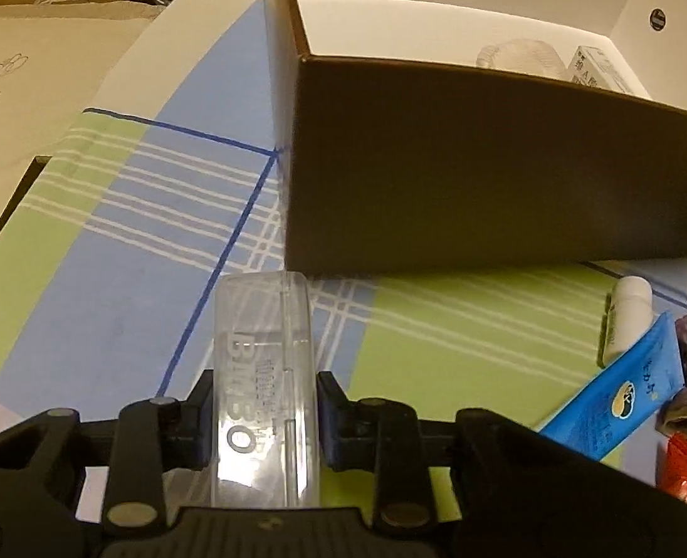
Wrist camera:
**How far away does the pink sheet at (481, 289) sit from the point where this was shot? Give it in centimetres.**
pink sheet not found

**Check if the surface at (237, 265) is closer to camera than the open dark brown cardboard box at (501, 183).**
no

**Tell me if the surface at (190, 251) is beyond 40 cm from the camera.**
no

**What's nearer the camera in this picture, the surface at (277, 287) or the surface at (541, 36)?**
the surface at (277, 287)

